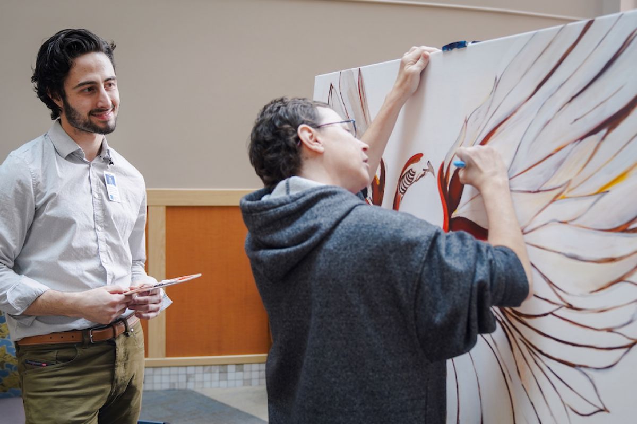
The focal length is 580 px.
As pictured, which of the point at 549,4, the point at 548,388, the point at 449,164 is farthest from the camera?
the point at 549,4

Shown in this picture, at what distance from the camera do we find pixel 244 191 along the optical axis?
379 centimetres

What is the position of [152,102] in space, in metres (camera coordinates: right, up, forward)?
(-1.06, 0.70, 3.69)

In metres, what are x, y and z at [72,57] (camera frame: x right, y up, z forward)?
(-0.73, 0.46, 1.71)

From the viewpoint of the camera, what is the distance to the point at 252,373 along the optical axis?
379cm

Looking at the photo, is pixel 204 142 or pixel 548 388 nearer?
pixel 548 388

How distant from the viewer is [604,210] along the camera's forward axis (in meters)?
1.13

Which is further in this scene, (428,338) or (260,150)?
(260,150)

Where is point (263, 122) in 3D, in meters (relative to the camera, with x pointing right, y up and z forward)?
(-0.12, 0.20, 1.30)

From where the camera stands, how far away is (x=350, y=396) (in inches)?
43.4

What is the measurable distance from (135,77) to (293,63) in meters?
1.03

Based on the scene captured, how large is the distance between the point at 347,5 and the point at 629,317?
3260 mm

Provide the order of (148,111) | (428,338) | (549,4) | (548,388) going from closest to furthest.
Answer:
(428,338)
(548,388)
(148,111)
(549,4)

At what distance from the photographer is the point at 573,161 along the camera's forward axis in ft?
3.91

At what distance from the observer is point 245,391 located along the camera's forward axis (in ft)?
12.2

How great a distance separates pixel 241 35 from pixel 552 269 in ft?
9.92

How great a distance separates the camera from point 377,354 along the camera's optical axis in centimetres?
108

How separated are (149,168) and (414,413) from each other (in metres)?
2.97

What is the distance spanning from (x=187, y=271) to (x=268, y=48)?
5.13 ft

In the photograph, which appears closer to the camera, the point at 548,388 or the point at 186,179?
the point at 548,388

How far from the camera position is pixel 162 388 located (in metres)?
3.69

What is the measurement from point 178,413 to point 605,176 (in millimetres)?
2858

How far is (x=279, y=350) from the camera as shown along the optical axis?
1233 millimetres
